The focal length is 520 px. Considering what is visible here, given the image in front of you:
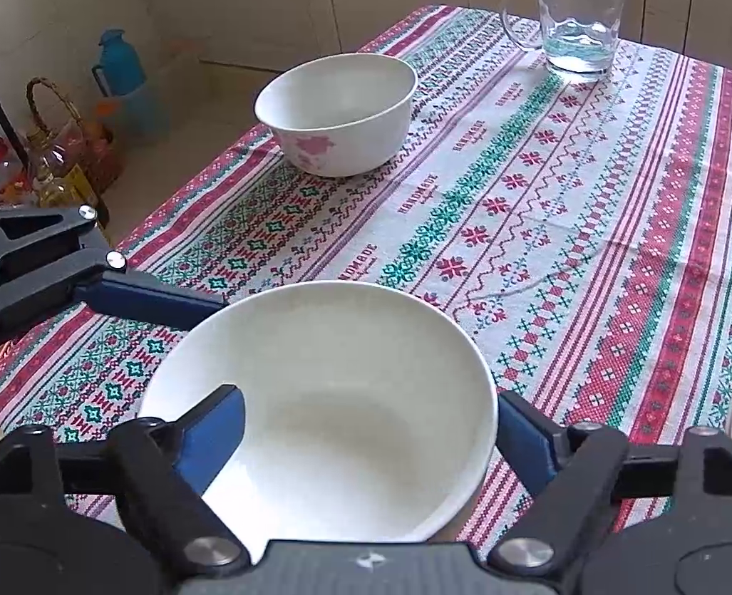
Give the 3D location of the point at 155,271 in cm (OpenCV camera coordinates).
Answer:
(-13.6, -1.6, 32.5)

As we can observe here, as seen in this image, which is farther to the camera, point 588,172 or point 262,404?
point 588,172

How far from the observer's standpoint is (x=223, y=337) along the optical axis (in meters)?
0.177

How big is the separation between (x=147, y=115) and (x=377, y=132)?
55.42 inches

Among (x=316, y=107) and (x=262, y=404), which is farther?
(x=316, y=107)

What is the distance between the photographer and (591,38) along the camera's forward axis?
1.184ft

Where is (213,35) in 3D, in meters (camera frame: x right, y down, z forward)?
(-0.487, -0.828, 1.492)

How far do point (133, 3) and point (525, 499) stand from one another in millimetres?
1887

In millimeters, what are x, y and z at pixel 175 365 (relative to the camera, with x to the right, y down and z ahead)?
(-63, 23, 168)

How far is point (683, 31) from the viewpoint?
2.451 feet

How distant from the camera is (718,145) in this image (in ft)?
1.033

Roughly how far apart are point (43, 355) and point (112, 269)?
16.8 cm

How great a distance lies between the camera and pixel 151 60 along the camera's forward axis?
5.334 ft

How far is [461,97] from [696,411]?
29.6 centimetres

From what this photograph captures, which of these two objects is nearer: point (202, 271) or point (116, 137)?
point (202, 271)

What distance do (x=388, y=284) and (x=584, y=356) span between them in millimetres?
109

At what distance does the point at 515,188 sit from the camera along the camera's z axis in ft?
1.043

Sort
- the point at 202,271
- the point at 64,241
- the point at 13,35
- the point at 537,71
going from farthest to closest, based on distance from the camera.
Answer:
the point at 13,35, the point at 537,71, the point at 202,271, the point at 64,241

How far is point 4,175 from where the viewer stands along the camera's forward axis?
3.770ft

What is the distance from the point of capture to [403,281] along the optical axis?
0.284m

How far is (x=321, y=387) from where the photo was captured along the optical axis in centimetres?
18.3

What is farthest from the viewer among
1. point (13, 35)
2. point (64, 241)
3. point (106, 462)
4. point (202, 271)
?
point (13, 35)

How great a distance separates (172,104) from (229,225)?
143.3 cm
